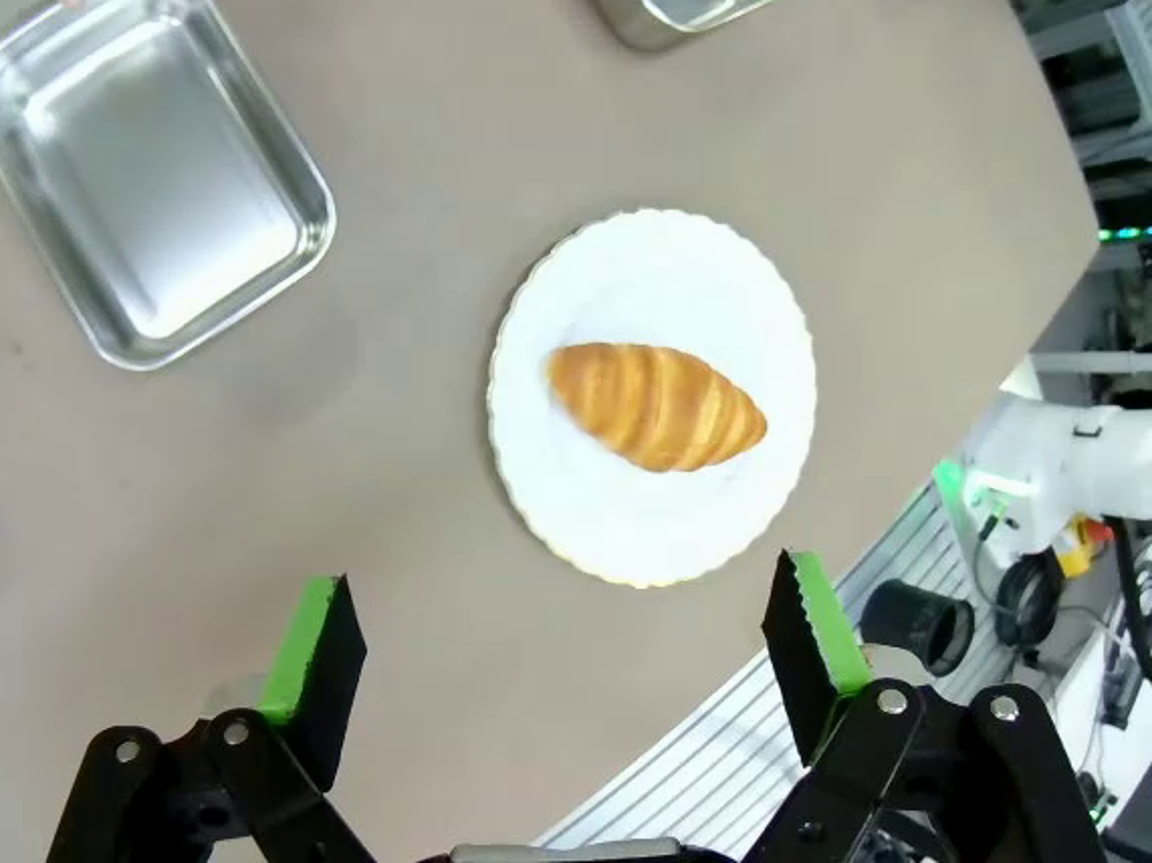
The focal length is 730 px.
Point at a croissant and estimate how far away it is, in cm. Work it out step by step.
Location: (658, 404)
Edges: (617, 456), (685, 353)
Span in pixels = √((685 − 617)² + (456 − 353)²) = 123 px
True span ≈ 6.8 cm
Distance = focal length × true span / span in pixels = 730 × 6.8 / 123 = 40.4 cm
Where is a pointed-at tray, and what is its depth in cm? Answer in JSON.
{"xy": [154, 178], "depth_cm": 33.3}
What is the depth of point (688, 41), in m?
0.434
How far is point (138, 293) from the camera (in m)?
0.337
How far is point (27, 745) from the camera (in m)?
0.327
